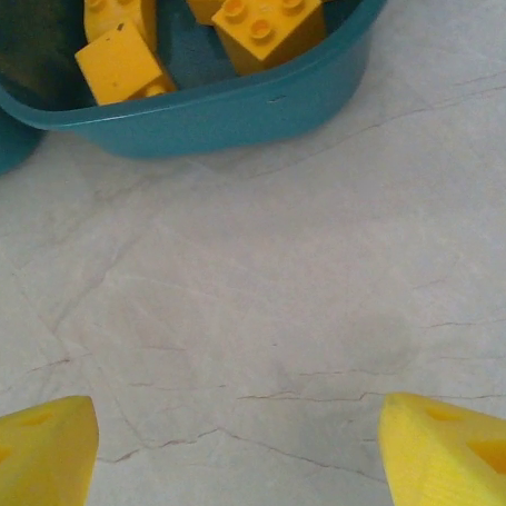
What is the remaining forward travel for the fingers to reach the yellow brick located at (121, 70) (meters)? 0.140m.
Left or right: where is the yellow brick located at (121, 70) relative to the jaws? Left.
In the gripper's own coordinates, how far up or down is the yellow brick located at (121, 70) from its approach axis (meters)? 0.060m up.
